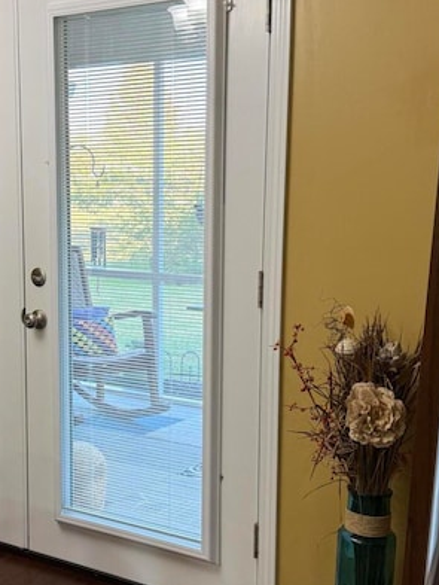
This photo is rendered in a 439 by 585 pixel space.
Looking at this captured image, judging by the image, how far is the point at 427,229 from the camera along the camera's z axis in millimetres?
2337

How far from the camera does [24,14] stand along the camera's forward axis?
112 inches

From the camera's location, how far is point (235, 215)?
2.58 meters

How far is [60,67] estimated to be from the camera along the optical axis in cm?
281

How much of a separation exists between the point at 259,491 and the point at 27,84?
1488 millimetres

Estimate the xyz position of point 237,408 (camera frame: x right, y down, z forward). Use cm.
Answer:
(5, 34, 264)

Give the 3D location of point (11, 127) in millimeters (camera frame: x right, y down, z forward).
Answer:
(-693, -550, 2929)

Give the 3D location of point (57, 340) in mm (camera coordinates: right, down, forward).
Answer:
(-538, 158, 2915)

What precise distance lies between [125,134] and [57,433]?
1.01 metres

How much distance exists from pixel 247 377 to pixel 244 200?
1.68 feet

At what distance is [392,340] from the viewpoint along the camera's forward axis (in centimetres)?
239

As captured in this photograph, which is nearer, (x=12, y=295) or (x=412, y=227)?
(x=412, y=227)

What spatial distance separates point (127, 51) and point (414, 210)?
0.98 metres

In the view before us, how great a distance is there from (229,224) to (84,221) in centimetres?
52

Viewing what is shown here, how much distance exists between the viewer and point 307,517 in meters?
2.57

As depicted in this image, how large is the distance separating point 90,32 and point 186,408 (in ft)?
3.90

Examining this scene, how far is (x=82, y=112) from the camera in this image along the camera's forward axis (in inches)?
110

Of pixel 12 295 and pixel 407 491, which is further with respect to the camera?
pixel 12 295

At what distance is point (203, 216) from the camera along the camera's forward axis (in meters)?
2.62

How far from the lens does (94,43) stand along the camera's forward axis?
8.98ft
